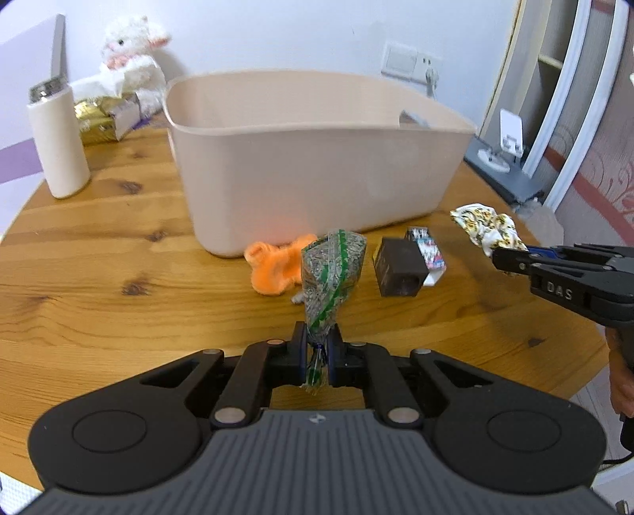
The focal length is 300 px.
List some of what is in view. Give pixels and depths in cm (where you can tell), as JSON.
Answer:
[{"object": "beige plastic bin", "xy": [317, 166], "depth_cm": 20.1}, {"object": "clear green-striped plastic packet", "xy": [332, 269]}]

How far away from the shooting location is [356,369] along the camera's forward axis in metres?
0.09

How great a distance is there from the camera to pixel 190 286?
22.0 cm

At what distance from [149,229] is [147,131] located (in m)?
0.29

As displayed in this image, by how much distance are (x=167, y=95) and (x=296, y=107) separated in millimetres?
193

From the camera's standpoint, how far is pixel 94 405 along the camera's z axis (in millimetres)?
51

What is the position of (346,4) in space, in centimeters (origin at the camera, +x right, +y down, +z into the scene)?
(6.1, -57.2, 48.5)

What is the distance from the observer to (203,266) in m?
0.24

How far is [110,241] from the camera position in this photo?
238 millimetres

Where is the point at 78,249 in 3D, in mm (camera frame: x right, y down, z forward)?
(-239, -8, 223)

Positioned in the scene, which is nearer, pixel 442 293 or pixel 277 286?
pixel 277 286

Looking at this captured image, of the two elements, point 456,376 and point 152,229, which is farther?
point 152,229

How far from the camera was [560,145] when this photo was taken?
56.4cm

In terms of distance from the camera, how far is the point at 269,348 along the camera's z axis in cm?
9.8

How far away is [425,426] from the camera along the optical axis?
0.185 ft

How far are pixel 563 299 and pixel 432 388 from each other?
127 millimetres

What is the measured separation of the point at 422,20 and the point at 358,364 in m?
0.80

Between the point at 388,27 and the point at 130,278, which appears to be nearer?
the point at 130,278
